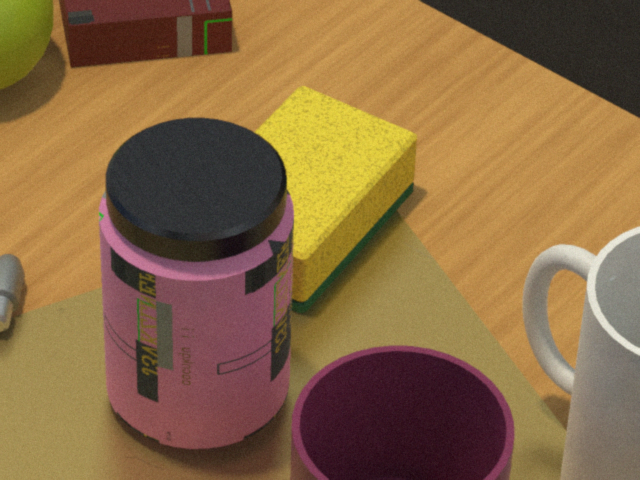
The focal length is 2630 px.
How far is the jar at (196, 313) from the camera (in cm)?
107.6
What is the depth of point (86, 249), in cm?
115.4
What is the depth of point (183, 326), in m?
1.014
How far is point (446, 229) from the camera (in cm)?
116.9
